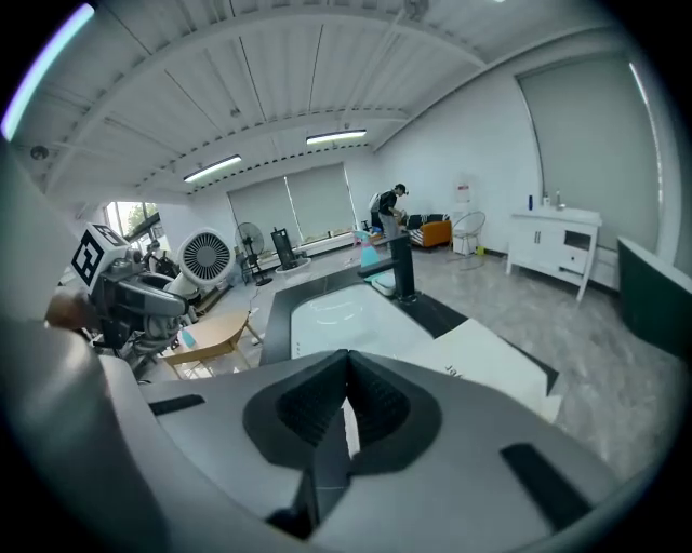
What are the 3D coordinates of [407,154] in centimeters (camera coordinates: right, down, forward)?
(133.2, -266.7, 308.8)

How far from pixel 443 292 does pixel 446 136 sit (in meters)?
2.627

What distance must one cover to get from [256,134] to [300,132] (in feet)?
3.213

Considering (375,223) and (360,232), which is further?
(375,223)

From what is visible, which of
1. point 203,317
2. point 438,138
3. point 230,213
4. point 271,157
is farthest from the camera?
point 230,213

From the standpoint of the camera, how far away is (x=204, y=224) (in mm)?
3664

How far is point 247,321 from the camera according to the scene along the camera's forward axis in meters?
1.192

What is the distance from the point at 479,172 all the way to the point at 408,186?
6.064 ft

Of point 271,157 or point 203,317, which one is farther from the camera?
point 271,157

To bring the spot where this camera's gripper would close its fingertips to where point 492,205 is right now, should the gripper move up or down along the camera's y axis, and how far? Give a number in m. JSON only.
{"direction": "up", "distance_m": 1.041}

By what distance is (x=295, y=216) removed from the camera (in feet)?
14.369

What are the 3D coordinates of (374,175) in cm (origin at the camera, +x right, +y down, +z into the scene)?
(80.0, -292.5, 442.4)

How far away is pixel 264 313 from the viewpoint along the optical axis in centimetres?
218.3

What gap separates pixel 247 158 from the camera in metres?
2.881

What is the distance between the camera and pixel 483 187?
1.842m

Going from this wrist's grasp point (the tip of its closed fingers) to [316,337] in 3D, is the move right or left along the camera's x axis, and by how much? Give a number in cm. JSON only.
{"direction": "left", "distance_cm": 8.2}

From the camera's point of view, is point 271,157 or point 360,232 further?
point 271,157

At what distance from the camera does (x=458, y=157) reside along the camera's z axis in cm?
201.0

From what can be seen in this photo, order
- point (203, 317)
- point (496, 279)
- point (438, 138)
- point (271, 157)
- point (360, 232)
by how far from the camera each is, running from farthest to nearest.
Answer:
point (271, 157), point (203, 317), point (438, 138), point (496, 279), point (360, 232)

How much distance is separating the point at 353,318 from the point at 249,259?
4.202 m

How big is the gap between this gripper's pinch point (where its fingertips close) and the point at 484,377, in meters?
0.193

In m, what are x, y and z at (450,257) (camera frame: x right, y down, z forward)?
(1.678, -0.258, 2.417)

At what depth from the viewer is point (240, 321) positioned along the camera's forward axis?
1.165m

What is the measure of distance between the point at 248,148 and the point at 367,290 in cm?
380.0

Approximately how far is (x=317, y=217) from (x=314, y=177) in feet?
3.787

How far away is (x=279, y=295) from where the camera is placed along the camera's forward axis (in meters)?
0.690

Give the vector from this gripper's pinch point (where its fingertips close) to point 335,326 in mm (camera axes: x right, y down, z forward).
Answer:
(-30, 109, 374)
